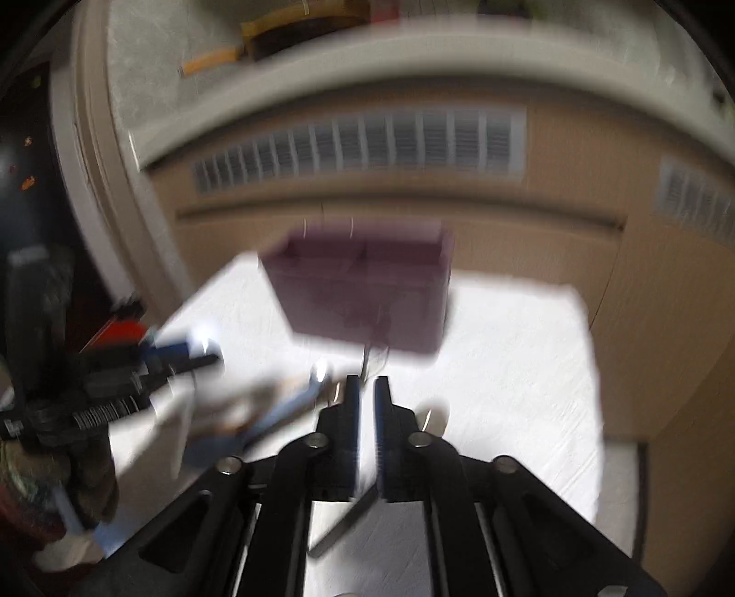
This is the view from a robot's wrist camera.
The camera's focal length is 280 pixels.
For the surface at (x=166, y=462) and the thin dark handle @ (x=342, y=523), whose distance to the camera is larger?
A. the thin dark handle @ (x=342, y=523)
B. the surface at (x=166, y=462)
B
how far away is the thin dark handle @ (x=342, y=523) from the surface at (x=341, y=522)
0.1 cm.
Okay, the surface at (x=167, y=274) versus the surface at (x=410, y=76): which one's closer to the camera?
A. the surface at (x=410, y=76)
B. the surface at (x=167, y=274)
A
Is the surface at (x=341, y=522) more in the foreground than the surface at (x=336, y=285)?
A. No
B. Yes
B
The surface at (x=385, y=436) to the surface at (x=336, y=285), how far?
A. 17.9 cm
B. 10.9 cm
A
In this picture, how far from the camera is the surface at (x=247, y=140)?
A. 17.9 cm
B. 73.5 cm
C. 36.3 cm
C
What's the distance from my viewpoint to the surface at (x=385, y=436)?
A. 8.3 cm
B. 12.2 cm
A
